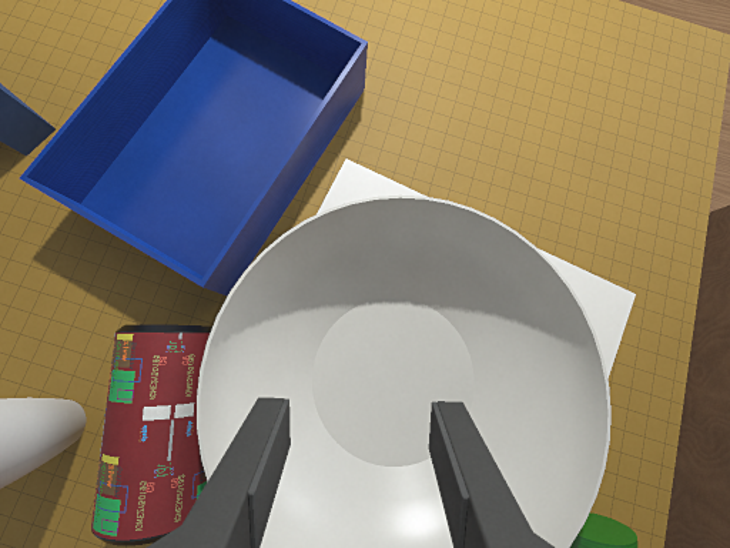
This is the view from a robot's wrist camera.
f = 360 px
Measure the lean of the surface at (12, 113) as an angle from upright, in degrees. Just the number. 0
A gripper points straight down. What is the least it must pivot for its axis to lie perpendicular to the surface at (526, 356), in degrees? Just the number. 41
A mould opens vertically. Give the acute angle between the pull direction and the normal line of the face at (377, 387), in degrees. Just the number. 0
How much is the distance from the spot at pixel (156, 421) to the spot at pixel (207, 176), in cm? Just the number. 19
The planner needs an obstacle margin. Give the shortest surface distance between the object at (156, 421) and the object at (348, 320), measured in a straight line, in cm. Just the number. 1
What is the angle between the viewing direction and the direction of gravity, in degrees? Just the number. 11
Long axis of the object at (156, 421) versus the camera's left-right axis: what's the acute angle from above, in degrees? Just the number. 90
